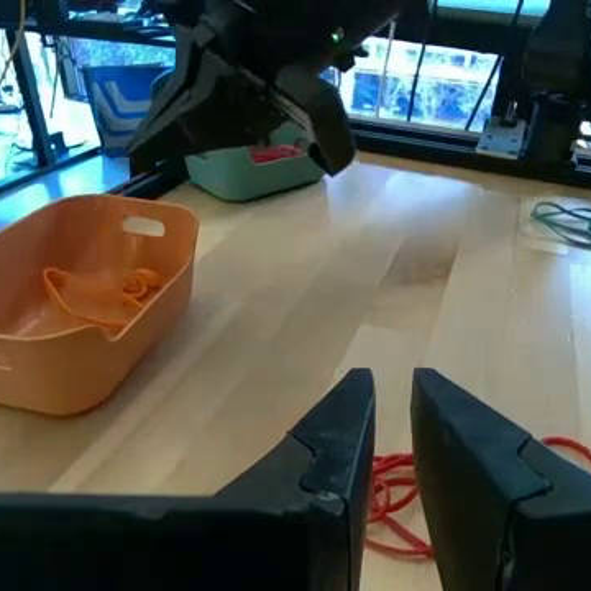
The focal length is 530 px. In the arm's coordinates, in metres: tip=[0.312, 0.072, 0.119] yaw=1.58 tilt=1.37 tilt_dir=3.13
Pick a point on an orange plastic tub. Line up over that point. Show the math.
Orange plastic tub: pixel (32, 360)
Going straight down, the gripper lands: below the image
Gap right in the image ≈ -0.142 m
Gap up in the image ≈ 0.105 m
Image right, in the arm's axes = (cos(yaw), sin(yaw)) = (cos(1.58), sin(1.58)) = (-0.009, 1.000)
Image up, in the arm's axes = (-sin(yaw), cos(yaw)) = (-1.000, -0.009)
Move = gap right × image right + gap up × image up = -0.142 × (-0.009, 1.000) + 0.105 × (-1.000, -0.009) = (-0.104, -0.143) m
Goal = tip + move = (0.312, 0.072) + (-0.104, -0.143) = (0.208, -0.071) m
Distance to move = √((-0.104)² + (-0.143)²) = 0.177 m
Already lined up (within 0.02 m)? 0.177 ≥ 0.02, so no
